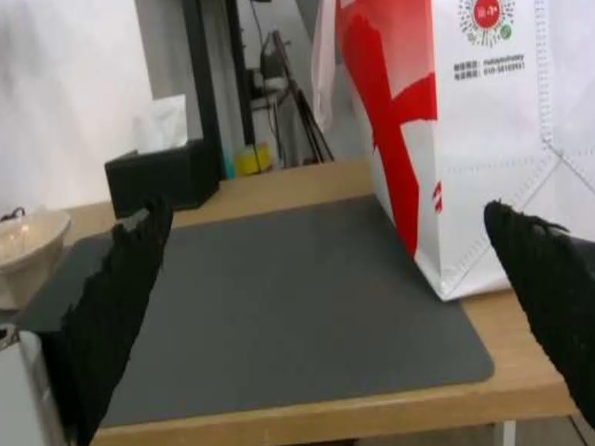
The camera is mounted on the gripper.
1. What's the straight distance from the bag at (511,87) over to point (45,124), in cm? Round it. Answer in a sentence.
In the real scene, the bag at (511,87) and point (45,124) are separated by 105 centimeters, point to point.
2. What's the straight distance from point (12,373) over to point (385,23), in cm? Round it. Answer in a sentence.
In the real scene, point (12,373) and point (385,23) are separated by 35 centimeters, point to point.
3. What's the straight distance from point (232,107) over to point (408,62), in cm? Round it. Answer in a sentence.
In the real scene, point (232,107) and point (408,62) are separated by 114 centimeters, point to point.
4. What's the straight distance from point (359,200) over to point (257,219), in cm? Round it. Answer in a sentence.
In the real scene, point (359,200) and point (257,219) are separated by 18 centimeters, point to point.
